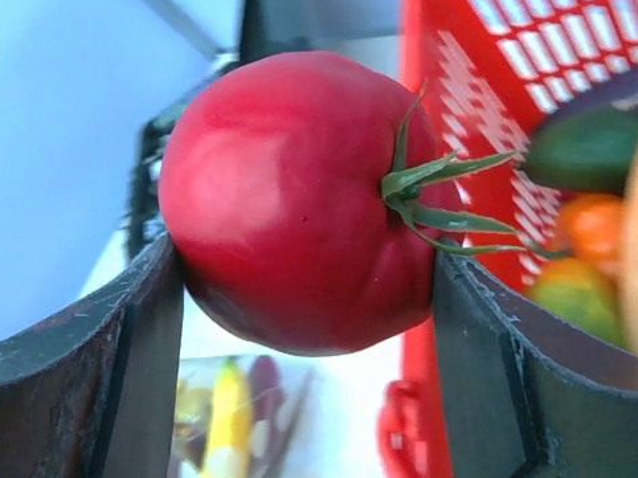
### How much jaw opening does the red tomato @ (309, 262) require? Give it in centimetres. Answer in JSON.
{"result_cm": 4.9}

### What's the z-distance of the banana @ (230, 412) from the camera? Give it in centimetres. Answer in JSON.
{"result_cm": 48.9}

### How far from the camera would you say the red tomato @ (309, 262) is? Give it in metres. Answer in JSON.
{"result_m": 0.119}

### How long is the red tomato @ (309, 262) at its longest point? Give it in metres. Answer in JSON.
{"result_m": 0.070}

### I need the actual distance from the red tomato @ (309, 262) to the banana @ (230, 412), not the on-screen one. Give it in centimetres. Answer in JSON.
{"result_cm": 42.3}

